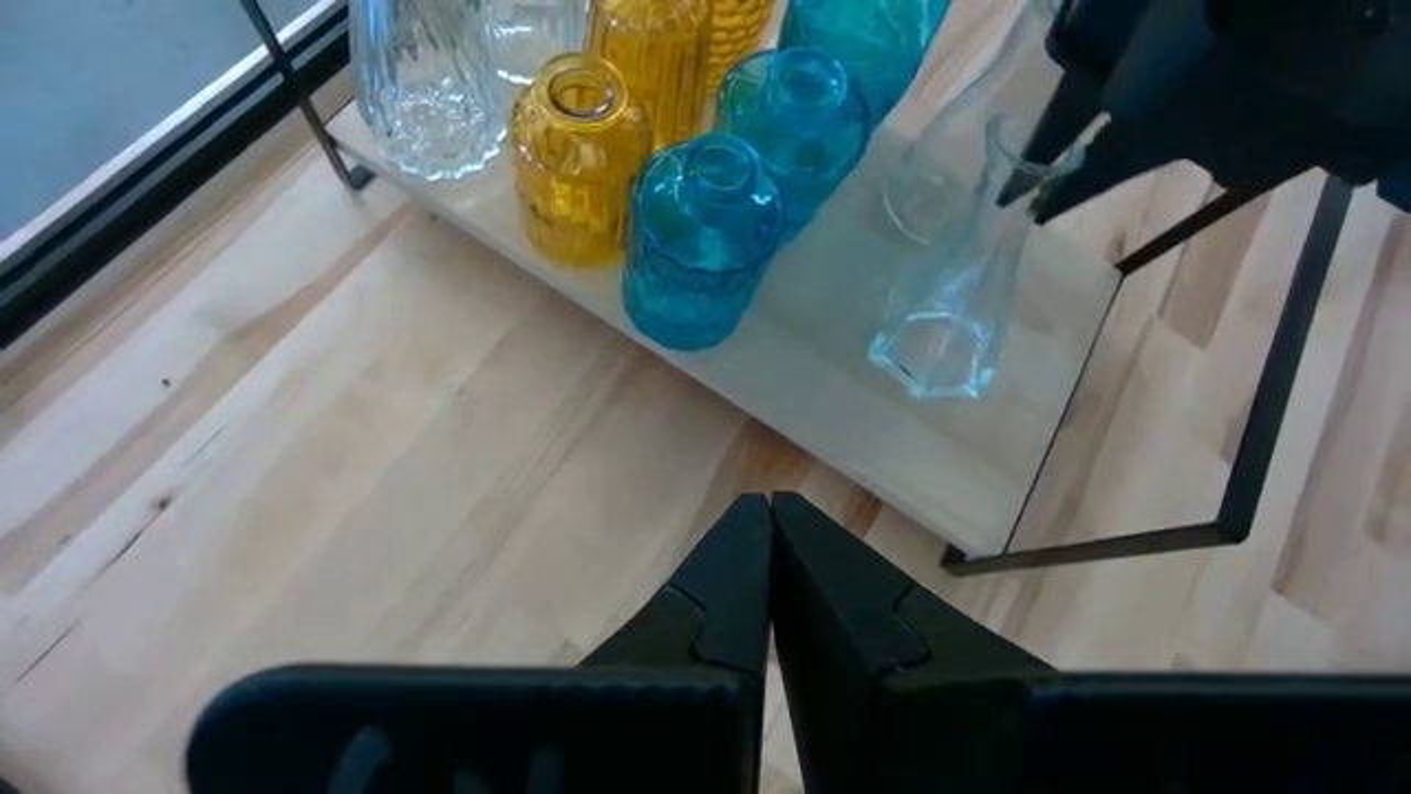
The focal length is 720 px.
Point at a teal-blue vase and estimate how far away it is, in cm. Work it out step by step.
Position in the image: (708, 208)
Opposite edges: (633, 233), (773, 251)
Size in pixels = sqrt((773 - 633)^2 + (251 - 233)^2) = 141 px
Actual size ≈ 5.6 cm
Depth = focal length * actual size / size in pixels = 720 * 5.6 / 141 = 28.6 cm
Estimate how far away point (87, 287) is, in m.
0.362
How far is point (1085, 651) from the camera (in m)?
0.387
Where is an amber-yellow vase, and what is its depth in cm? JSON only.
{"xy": [580, 131], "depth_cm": 27.5}
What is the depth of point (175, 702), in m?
0.313
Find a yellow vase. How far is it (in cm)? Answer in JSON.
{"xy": [649, 34], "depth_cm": 29.9}
